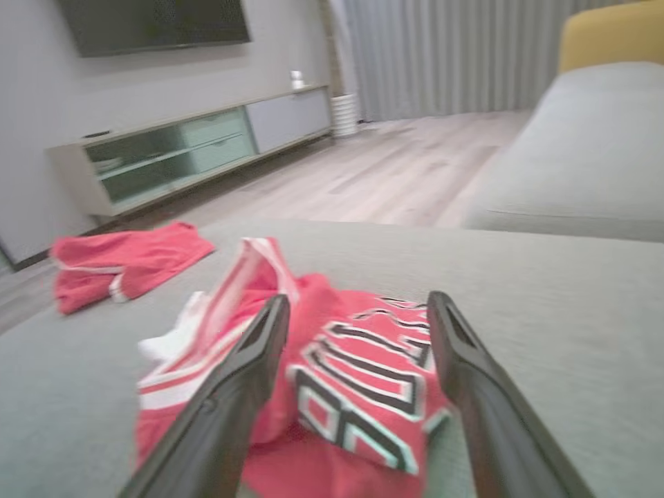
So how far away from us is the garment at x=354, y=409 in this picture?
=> 13.8 cm
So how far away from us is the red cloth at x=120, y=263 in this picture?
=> 38.9 cm
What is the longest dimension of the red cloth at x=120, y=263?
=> 17.6 cm
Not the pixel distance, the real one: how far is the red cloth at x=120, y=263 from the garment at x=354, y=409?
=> 37.5 cm
